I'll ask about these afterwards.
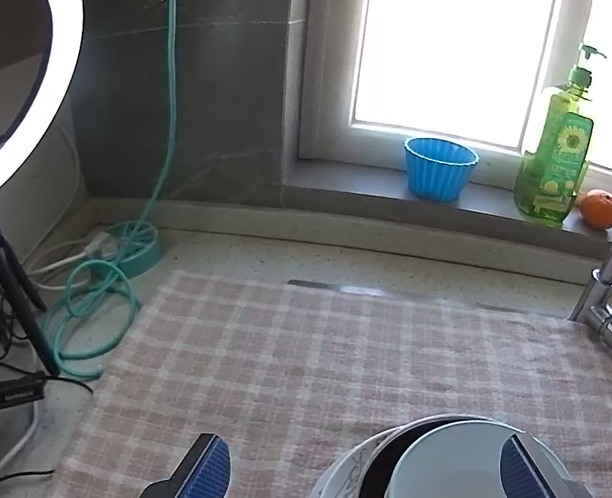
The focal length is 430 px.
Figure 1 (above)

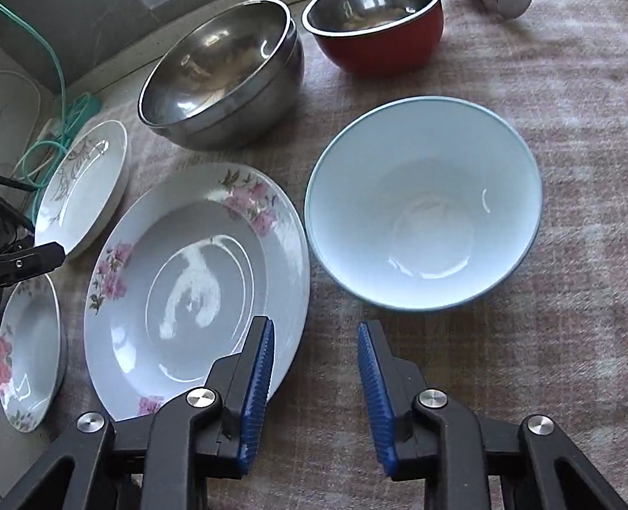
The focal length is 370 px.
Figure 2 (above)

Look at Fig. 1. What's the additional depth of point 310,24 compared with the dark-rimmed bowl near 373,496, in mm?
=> 392 millimetres
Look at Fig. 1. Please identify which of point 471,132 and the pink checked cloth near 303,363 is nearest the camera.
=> the pink checked cloth near 303,363
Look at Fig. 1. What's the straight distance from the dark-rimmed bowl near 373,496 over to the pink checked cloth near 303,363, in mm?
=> 219 millimetres
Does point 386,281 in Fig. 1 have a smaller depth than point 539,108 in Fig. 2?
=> no
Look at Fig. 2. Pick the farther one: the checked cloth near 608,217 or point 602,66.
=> point 602,66
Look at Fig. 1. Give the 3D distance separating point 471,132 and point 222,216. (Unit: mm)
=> 435 millimetres
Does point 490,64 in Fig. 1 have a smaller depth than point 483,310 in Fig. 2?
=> no
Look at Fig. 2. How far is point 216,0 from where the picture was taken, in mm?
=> 429 millimetres
